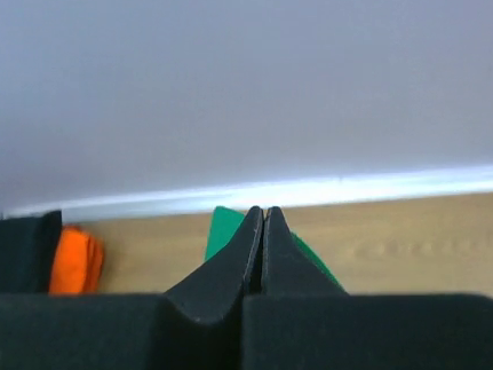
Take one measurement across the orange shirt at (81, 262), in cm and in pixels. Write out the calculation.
True span ≈ 6.3 cm
Endpoints: (54, 258), (102, 266)
Apparent span = √((102 - 54)² + (266 - 258)²) = 49 px
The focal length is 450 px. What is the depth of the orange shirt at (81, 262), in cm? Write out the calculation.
Distance = focal length × true span / apparent span = 450 × 6.3 / 49 = 57.9 cm
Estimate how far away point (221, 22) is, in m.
0.35
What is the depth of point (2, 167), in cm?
63.2
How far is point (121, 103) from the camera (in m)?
0.46
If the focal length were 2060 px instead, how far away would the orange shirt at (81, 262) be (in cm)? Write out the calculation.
Distance = focal length × true span / apparent span = 2060 × 6.3 / 49 = 264.9 cm
